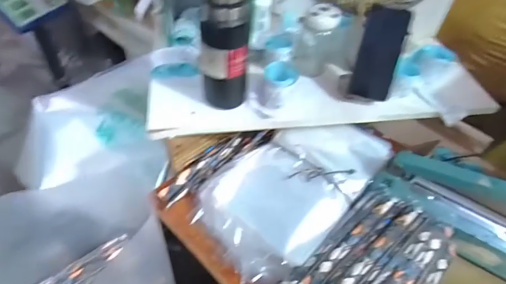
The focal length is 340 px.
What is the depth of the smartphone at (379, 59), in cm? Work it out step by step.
Edge pixels: (391, 7), (367, 99)
Actual size parallel to the image plane ≈ 17.8 cm
Size in the image = √((391 - 367)² + (99 - 7)²) = 95 px
Depth = focal length × actual size / size in the image = 340 × 17.8 / 95 = 63.7 cm
